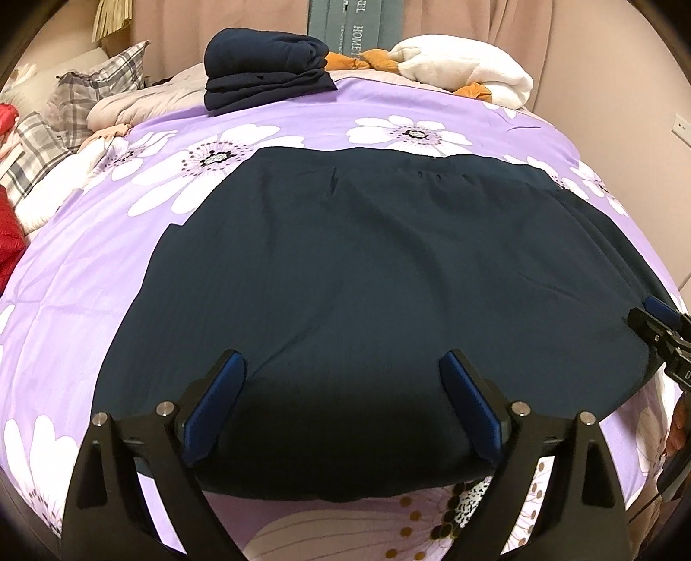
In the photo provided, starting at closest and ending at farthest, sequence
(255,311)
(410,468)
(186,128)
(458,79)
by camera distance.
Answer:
(410,468)
(255,311)
(186,128)
(458,79)

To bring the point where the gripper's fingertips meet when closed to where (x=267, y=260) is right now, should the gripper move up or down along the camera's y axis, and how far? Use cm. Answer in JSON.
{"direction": "up", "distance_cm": 4.8}

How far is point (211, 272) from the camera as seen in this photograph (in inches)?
5.93

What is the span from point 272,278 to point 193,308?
5.1 cm

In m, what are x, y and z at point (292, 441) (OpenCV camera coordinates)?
(-0.023, 0.068, 0.097)

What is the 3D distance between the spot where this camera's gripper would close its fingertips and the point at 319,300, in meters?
0.03

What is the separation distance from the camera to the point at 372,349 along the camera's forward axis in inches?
4.96

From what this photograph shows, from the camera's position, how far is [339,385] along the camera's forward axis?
114 mm

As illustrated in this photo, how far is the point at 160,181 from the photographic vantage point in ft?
0.90

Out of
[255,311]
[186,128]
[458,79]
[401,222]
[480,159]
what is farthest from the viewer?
[458,79]

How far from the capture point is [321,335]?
0.13 metres

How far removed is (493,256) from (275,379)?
0.16m

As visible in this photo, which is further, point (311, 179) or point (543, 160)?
point (543, 160)

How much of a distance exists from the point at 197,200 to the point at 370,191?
185mm

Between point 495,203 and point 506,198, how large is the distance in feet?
0.07

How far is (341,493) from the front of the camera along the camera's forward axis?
0.291ft

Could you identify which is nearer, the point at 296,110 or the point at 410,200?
the point at 410,200

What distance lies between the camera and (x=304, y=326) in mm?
133

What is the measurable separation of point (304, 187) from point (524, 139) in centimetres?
67.4

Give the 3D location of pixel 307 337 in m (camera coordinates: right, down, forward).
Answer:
(-0.019, 0.028, 0.129)

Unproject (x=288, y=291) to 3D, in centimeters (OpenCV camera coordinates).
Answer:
(-3.3, 0.5, 14.7)

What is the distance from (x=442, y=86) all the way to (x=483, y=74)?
144 mm

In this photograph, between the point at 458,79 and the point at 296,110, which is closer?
the point at 296,110

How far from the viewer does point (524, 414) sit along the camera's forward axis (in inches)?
2.43

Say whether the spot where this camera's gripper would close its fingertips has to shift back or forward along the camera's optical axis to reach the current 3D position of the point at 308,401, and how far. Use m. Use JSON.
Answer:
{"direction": "back", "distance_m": 0.021}

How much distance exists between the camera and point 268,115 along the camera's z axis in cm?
42.9

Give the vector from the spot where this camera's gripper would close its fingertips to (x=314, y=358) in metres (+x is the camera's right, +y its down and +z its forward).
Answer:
(-0.015, 0.002, -0.008)
